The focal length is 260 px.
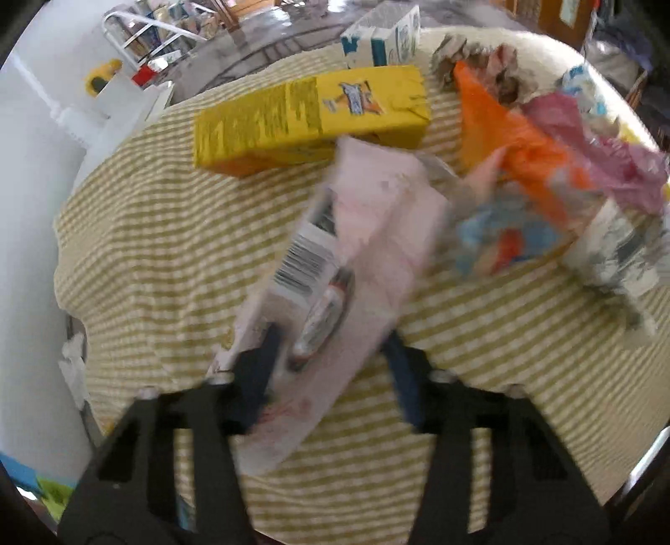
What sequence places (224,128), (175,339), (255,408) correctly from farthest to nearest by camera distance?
(175,339)
(224,128)
(255,408)

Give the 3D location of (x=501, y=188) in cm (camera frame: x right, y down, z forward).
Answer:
(7.1, -3.2, 9.0)

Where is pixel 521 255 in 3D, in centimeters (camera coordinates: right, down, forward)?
(8.9, -0.3, 9.9)

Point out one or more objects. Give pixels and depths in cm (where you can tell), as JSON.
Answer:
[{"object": "striped cloth", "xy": [167, 234], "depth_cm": 17.4}, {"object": "white-blue carton", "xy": [381, 37]}, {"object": "yellow box", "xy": [310, 112], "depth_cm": 11.4}, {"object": "pink wrapper", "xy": [606, 151]}, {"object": "crumpled white cup", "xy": [616, 251]}, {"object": "pale pink packet", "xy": [356, 260], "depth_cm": 9.9}]

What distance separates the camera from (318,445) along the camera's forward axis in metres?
0.118

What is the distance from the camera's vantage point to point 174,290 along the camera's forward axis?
0.162 m

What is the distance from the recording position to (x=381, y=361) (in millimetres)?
126

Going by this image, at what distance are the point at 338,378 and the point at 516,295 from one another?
107mm

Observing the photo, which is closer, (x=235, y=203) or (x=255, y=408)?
(x=255, y=408)

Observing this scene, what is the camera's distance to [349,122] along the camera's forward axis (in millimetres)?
110

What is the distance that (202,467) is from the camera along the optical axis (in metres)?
0.040

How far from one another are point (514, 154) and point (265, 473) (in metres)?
0.217

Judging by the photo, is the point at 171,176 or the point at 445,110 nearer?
the point at 445,110

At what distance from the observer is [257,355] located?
0.087m

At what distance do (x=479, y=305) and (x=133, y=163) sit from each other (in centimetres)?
30.5

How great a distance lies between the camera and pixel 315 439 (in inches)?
4.71

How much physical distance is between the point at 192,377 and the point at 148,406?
8.8 cm

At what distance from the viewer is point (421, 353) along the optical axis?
0.088 m
